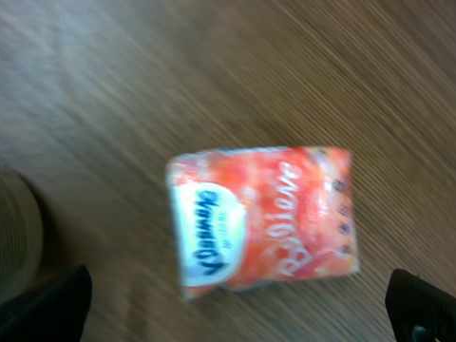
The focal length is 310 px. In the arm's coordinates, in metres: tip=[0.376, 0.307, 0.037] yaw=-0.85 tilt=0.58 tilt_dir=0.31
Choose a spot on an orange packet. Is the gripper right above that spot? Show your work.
Orange packet: pixel (261, 217)
Spot straight below the gripper: (227, 272)
Gap right in the image ≈ 0.012 m
Gap up in the image ≈ 0.019 m
Image right, in the arm's axes = (cos(yaw), sin(yaw)) = (cos(-0.85), sin(-0.85)) = (0.660, -0.751)
Image up, in the arm's axes = (-sin(yaw), cos(yaw)) = (0.751, 0.660)
Move = gap right × image right + gap up × image up = 0.012 × (0.660, -0.751) + 0.019 × (0.751, 0.660) = (0.022, 0.004) m
Target = tip + move = (0.376, 0.307) + (0.022, 0.004) = (0.398, 0.311) m
Length of the move = √(0.022² + 0.004²) = 0.022 m
Lined up (within 0.02 m)? 0.022 ≥ 0.02, so no
